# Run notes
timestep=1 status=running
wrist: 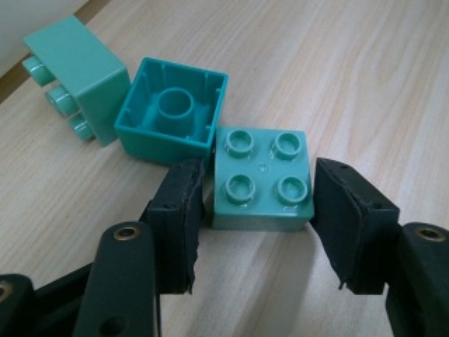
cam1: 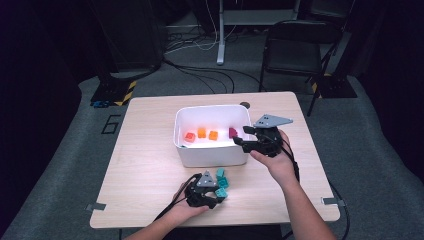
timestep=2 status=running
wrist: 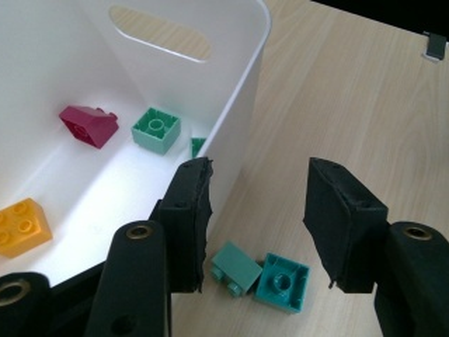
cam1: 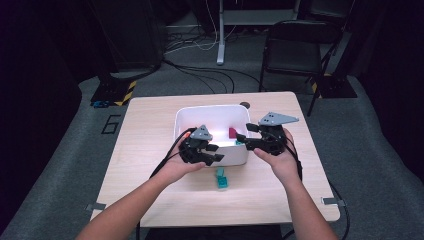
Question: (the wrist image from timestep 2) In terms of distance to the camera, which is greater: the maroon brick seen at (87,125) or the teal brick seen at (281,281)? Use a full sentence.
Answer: Between the teal brick seen at (281,281) and the maroon brick seen at (87,125), the one that lies farther from the camera is the maroon brick.

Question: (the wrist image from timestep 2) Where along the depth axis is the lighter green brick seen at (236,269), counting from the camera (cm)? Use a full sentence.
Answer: The z-distance from the camera to the lighter green brick seen at (236,269) is 21 centimetres.

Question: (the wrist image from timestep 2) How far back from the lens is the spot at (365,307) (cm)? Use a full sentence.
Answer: The image puts the spot at (365,307) at a depth of 22 centimetres.

